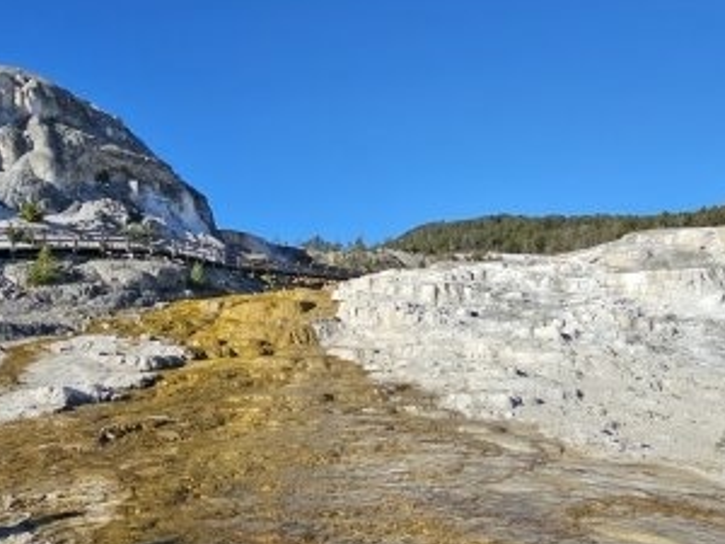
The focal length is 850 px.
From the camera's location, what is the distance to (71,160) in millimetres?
71212

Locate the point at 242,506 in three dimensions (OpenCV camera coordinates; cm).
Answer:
(-148, 289, 1025)

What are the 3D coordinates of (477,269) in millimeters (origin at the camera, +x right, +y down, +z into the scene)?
(3136, -26, 23867)

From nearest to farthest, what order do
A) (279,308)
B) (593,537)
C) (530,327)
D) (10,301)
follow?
(593,537) → (530,327) → (279,308) → (10,301)

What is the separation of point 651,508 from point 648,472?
68.4 inches

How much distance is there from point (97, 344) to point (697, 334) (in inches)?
570

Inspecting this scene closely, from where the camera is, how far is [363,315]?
2303cm

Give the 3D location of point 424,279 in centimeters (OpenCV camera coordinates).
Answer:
(164, 23, 2341)

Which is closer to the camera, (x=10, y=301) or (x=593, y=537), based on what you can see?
(x=593, y=537)

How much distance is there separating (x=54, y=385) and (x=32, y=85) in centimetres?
6436

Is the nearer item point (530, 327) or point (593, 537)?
point (593, 537)

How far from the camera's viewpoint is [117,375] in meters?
18.6

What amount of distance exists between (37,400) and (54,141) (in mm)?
60523

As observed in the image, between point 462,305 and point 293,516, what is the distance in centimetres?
1219

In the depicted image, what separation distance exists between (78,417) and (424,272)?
1182 centimetres

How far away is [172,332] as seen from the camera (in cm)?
2525

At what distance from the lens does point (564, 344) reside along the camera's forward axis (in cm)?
1814

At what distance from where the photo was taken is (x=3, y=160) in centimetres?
6740

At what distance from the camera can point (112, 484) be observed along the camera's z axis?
10.9 m

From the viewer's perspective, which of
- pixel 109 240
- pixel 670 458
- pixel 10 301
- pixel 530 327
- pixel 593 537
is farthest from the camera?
pixel 109 240

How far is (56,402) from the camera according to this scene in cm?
1560

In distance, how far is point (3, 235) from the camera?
41.9 meters

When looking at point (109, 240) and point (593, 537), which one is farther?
point (109, 240)
